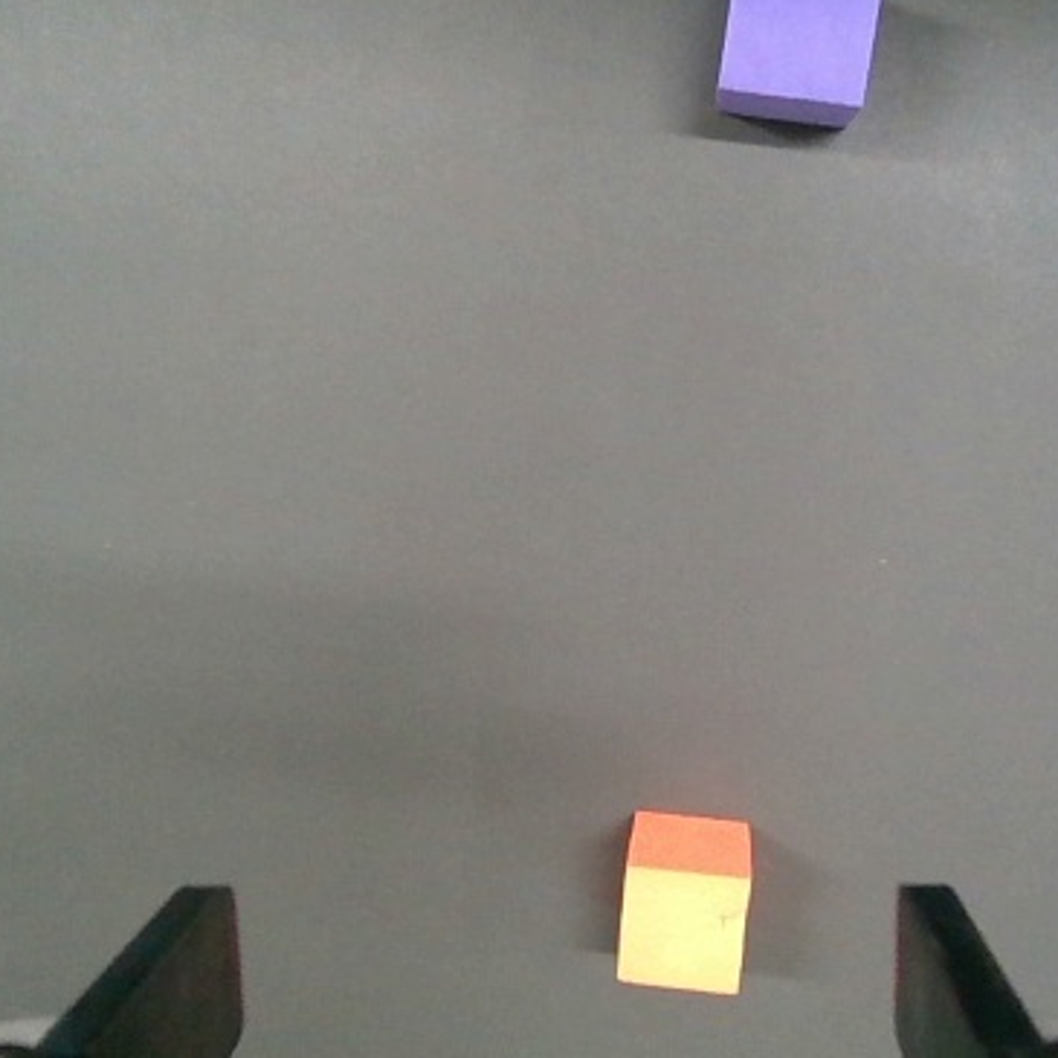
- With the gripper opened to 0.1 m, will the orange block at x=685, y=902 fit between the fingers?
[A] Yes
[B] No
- A
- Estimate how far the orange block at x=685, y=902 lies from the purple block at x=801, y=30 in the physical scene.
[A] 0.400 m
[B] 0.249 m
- A
